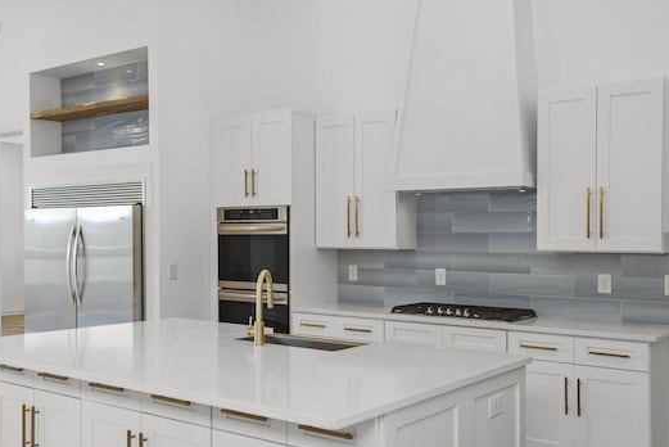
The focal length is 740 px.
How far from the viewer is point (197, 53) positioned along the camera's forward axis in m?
5.89

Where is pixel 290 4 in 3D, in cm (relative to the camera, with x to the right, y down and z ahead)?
(-36, -181, 618)

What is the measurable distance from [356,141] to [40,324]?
3030mm

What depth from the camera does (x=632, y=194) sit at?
4.22 meters

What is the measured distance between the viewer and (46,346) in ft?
11.0

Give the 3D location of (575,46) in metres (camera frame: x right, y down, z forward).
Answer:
(1.53, -1.12, 4.76)

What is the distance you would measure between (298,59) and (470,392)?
13.2 ft

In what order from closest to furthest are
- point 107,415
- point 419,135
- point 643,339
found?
point 107,415
point 643,339
point 419,135

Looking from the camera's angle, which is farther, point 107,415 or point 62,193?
point 62,193

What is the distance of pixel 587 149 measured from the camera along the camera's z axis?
4341mm

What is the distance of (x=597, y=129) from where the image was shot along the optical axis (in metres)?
4.31

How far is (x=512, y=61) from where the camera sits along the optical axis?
450 cm

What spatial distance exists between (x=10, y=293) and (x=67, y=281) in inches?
261

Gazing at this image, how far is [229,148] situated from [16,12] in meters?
2.63

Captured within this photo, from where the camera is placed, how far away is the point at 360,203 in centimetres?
538

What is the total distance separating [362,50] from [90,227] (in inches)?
99.0

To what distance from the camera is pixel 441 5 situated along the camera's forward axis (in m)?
4.80

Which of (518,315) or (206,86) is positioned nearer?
(518,315)

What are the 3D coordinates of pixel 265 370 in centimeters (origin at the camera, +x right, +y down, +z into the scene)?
(-26, 55, 277)

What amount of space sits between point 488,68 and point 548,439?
2.25 m

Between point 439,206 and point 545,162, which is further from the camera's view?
point 439,206

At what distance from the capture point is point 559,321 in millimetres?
4593

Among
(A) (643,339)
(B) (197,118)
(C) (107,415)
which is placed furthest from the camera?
(B) (197,118)
